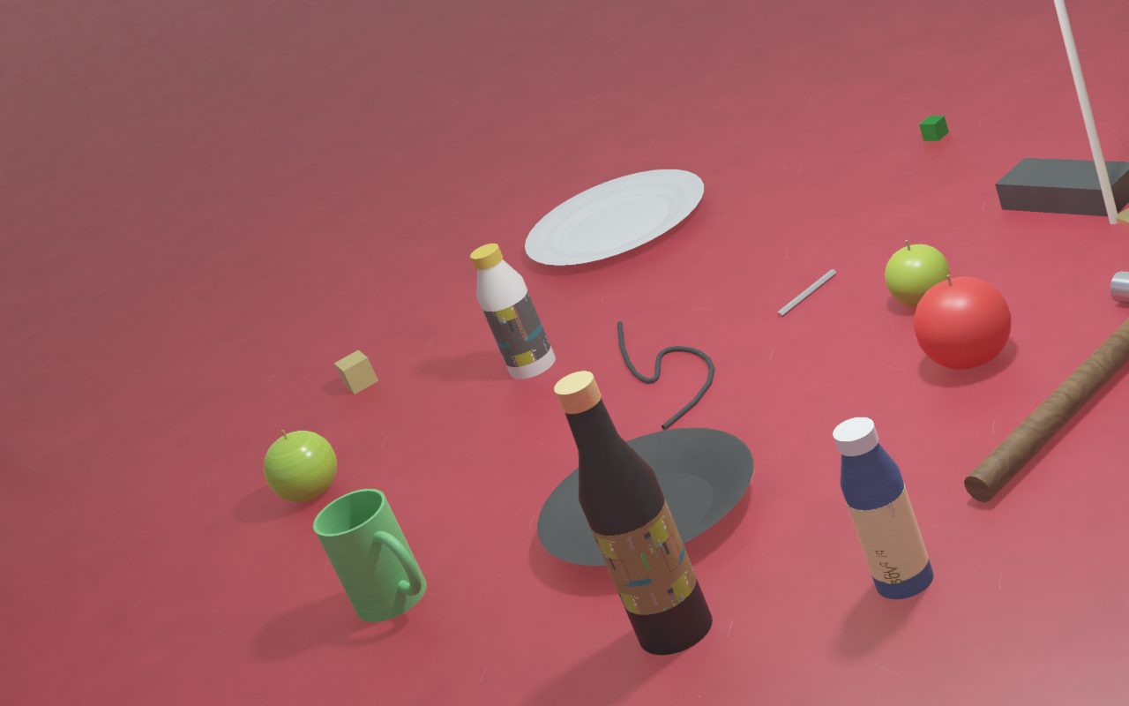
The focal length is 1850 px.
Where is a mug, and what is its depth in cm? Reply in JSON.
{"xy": [370, 555], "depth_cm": 156.6}
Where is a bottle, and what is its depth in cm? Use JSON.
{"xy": [632, 527], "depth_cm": 135.6}
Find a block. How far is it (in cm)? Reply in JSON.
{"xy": [933, 128], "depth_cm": 203.5}
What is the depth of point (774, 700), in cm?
131.9
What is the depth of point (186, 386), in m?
2.20
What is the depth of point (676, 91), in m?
2.48
